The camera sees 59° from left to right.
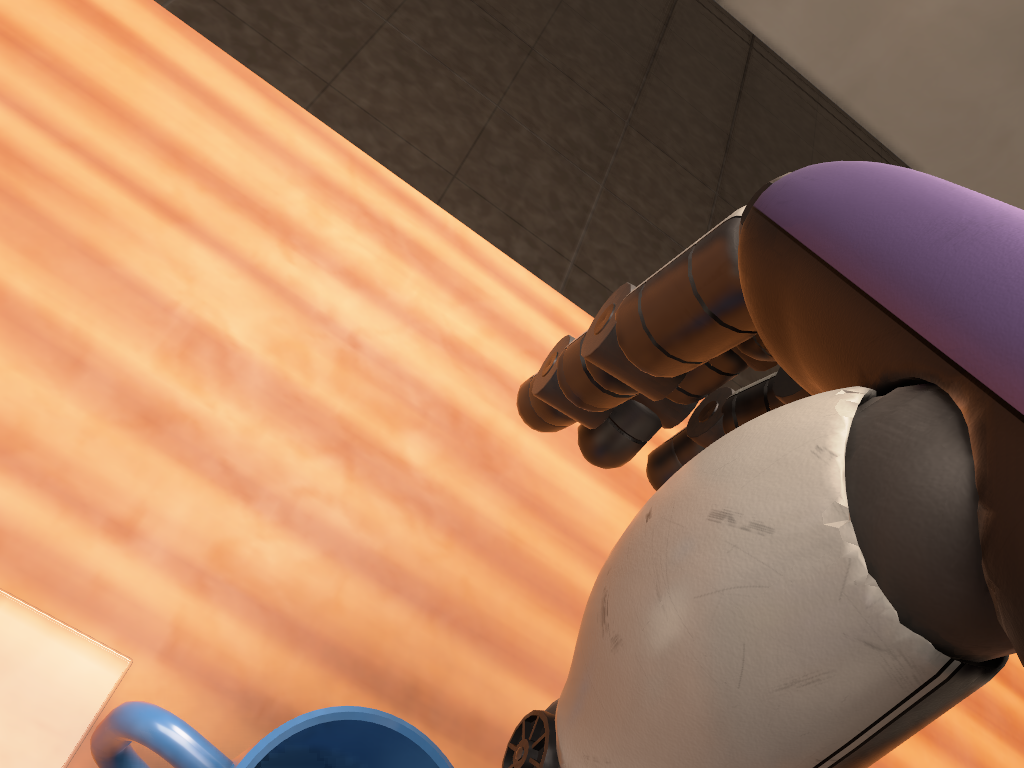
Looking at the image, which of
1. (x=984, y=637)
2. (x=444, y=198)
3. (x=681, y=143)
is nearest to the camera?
(x=984, y=637)

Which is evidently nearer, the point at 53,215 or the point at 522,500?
the point at 53,215

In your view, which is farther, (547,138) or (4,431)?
(547,138)

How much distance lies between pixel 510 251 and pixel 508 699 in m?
1.642

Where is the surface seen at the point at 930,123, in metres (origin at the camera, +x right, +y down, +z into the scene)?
(1.562, -0.972, 3.399)

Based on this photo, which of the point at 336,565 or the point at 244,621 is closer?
the point at 244,621

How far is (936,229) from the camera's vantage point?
0.473 ft

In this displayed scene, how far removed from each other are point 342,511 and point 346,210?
0.184 metres

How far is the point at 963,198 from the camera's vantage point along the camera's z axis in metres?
0.152

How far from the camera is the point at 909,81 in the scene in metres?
3.316

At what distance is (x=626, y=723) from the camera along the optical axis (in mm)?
142

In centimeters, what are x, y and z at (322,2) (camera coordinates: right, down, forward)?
(-43.2, -87.0, 207.8)

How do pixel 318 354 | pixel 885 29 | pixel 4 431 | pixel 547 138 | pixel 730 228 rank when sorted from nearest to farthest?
1. pixel 730 228
2. pixel 4 431
3. pixel 318 354
4. pixel 547 138
5. pixel 885 29

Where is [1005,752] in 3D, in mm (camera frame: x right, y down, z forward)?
(319, 238, 589)

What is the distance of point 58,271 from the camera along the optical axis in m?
0.400

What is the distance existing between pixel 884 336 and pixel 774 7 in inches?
138.68

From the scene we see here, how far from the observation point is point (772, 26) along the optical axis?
3.319m

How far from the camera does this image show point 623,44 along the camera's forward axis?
2.766 metres

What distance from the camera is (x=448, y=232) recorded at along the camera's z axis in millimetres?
549

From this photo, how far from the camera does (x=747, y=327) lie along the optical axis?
9.18 inches

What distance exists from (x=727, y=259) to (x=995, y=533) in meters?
0.124

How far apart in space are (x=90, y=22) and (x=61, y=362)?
210 mm

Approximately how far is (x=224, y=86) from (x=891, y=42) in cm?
329.4
